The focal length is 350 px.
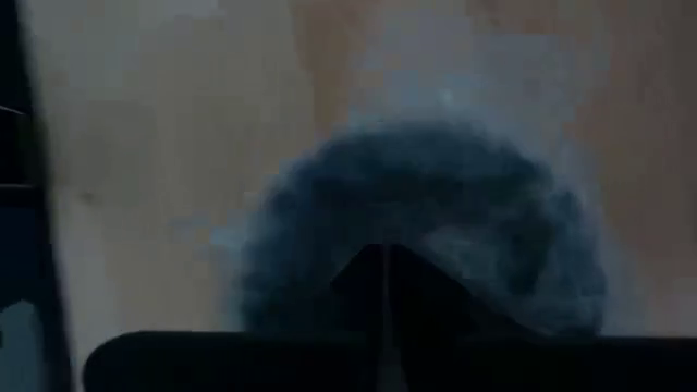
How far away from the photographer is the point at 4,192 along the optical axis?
0.593ft

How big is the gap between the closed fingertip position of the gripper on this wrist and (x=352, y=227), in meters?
0.077

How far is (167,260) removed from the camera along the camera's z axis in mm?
198

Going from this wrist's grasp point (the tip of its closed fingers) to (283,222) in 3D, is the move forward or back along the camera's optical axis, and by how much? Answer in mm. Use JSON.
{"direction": "forward", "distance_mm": 82}

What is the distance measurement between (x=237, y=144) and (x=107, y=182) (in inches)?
3.21

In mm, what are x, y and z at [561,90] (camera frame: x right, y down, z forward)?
(107, -54, 177)

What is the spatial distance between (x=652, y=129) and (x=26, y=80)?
34.4 cm

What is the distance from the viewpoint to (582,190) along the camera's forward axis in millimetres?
175

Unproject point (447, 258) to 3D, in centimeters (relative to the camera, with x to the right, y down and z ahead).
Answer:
(5.0, 3.1, 17.9)

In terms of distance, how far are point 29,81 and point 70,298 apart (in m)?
0.131

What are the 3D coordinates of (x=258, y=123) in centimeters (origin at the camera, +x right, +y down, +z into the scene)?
(-5.0, -4.0, 19.3)

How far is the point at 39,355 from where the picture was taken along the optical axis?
205 millimetres

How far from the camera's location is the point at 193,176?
19.7 centimetres

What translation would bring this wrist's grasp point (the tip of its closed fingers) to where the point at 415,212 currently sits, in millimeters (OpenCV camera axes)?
(23, -11, 73)

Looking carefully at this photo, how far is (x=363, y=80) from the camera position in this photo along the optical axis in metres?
0.188

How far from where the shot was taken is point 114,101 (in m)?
0.203

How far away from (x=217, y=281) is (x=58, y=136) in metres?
0.129

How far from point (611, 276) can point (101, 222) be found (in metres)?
0.275

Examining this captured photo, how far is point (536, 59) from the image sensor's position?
0.586 ft

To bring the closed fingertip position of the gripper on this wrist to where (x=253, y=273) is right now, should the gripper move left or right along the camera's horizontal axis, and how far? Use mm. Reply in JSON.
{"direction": "left", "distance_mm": 63}

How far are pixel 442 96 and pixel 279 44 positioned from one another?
0.093 m

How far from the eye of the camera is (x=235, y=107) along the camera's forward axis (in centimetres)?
19.5
